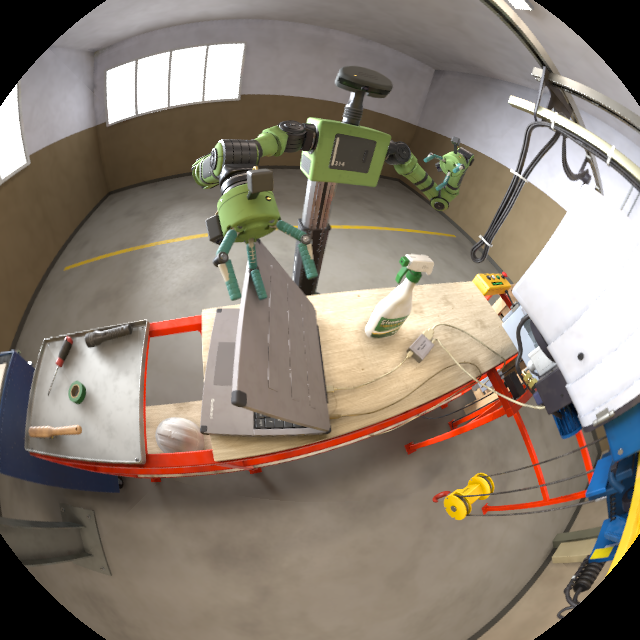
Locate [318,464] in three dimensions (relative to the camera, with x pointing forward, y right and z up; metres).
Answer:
(1.190, -0.009, -0.856)

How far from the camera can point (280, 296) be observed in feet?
1.424

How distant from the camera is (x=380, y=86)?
437mm

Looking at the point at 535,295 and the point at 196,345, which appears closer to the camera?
the point at 535,295

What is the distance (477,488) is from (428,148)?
5.955 meters

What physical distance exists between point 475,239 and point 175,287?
4765 millimetres

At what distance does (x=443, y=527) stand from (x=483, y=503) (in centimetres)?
41.5

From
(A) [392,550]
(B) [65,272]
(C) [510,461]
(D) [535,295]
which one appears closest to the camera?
(D) [535,295]

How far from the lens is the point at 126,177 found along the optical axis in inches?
116.72

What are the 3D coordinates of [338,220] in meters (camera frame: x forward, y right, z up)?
(2.981, 0.254, 1.367)

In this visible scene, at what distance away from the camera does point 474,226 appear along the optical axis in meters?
3.477

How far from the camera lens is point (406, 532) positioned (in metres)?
0.940

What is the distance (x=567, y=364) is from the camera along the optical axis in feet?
0.676

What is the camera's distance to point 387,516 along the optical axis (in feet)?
3.321

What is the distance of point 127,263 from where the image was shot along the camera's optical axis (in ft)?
6.232

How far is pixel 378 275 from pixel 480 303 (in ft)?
5.135

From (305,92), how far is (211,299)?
442.9 cm

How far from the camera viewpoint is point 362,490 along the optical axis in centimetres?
111.5

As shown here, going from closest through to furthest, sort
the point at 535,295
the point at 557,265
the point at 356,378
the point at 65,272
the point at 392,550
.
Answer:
the point at 557,265, the point at 535,295, the point at 356,378, the point at 392,550, the point at 65,272

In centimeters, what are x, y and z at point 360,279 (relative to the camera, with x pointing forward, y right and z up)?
(225.9, 40.3, 40.3)

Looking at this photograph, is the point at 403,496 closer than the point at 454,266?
Yes

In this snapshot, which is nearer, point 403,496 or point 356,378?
point 356,378

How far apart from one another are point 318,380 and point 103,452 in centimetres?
56.0
